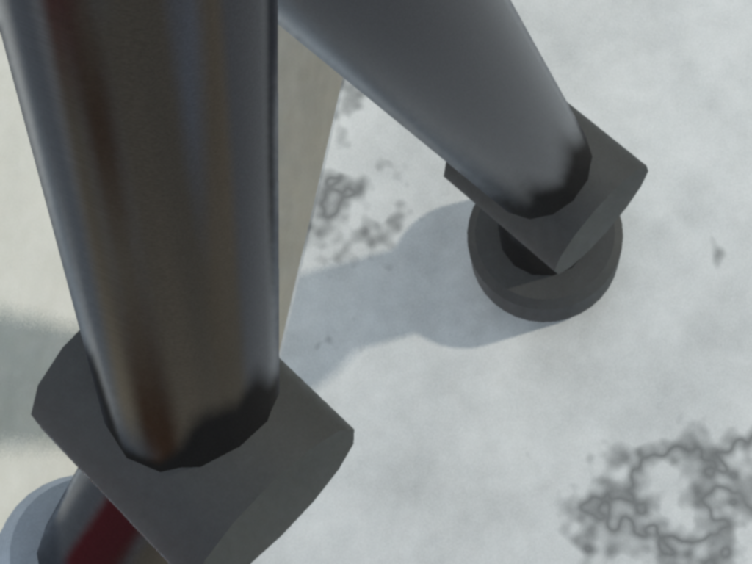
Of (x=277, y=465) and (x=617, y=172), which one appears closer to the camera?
(x=277, y=465)

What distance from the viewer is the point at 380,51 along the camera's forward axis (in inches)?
9.47

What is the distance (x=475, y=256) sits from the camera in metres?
0.575

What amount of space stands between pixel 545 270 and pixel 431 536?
13.8 centimetres

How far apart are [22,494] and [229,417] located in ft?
1.107

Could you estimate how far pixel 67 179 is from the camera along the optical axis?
19.8 cm

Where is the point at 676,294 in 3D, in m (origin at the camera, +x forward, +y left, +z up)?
(0.591, -0.147, -0.006)

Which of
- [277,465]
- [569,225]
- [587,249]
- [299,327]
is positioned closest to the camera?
[277,465]

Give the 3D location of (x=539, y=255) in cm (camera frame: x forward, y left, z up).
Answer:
(48.2, -6.5, 1.1)

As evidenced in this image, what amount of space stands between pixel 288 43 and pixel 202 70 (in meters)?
0.713

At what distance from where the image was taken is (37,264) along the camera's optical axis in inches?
21.40

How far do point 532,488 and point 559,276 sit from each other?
4.04 inches

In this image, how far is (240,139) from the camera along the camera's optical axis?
0.196 metres

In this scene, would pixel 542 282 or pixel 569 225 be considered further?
pixel 542 282

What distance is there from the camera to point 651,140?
2.009 ft

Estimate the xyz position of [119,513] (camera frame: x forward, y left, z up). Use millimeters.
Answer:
(307, 65, -59)

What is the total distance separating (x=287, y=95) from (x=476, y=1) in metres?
0.649

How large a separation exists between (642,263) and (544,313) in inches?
2.44

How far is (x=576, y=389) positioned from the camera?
1.923 feet

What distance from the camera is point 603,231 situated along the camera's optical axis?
19.88 inches

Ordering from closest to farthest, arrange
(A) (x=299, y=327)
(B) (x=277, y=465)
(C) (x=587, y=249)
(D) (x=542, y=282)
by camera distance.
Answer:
(B) (x=277, y=465) → (C) (x=587, y=249) → (D) (x=542, y=282) → (A) (x=299, y=327)

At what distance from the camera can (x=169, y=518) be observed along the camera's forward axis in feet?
0.931
